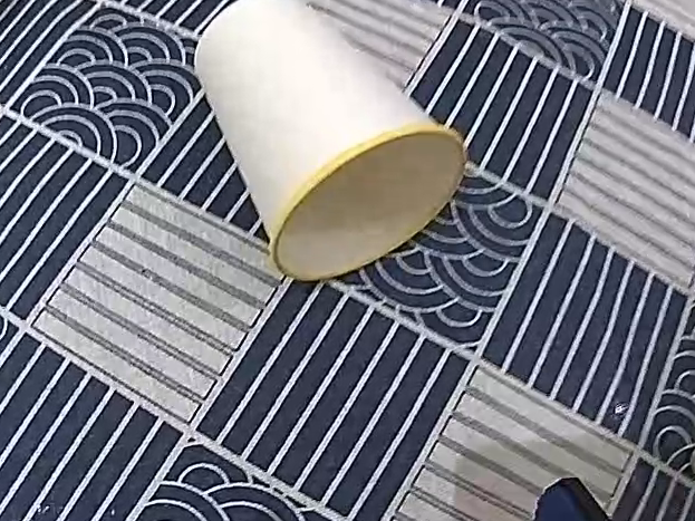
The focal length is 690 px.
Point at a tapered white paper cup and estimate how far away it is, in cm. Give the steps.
Location: (345, 169)
Edges: (235, 160), (402, 91)
Span in the image = sqrt((402 - 235)^2 + (160 - 91)^2) = 181 px
Physical span: about 6.1 cm
Depth = focal length * physical span / span in the image = 690 * 6.1 / 181 = 23.3 cm
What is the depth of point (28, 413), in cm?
24.7
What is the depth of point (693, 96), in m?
0.284
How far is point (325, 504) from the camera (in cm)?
23.3
